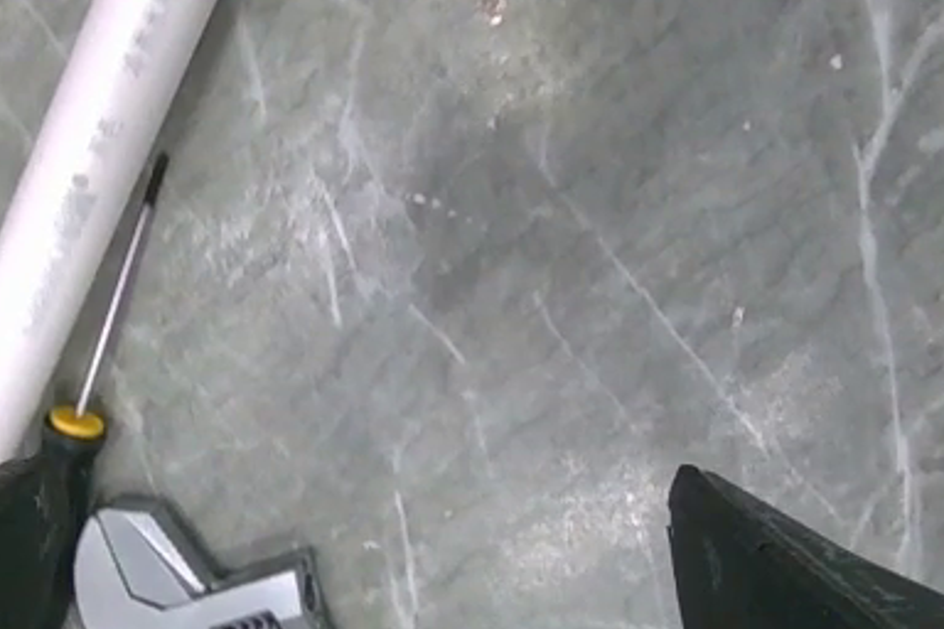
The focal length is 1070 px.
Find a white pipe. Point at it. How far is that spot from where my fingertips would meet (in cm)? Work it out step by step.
Where the fingertips would meet: at (361, 487), depth: about 14.9 cm
White pipe: at (13, 325), depth: about 26.4 cm
Forward = object depth - fingertip depth = 26.4 - 14.9 = 11.5 cm
Right of the fingertips: about -9.2 cm
Down from the fingertips: about -2.7 cm
Straight-line distance = sqrt(forward^2 + right^2 + down^2) = sqrt(11.5^2 + (-9.2)^2 + (-2.7)^2) = 15.0 cm
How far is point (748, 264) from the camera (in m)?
0.26
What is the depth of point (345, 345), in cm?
28.1
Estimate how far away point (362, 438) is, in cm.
28.7
